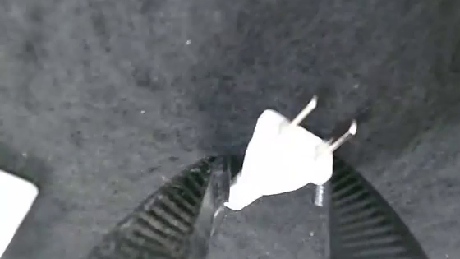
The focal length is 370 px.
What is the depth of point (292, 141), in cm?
10.9
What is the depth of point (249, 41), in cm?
9.2
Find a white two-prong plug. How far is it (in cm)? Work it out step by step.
Position in the image: (283, 155)
Endpoints: (249, 141), (329, 179)
Size in pixels = sqrt((329 - 249)^2 + (179 - 141)^2) = 89 px
True size: about 2.6 cm
Depth = focal length * true size / size in pixels = 370 * 2.6 / 89 = 10.8 cm
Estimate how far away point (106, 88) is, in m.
0.099
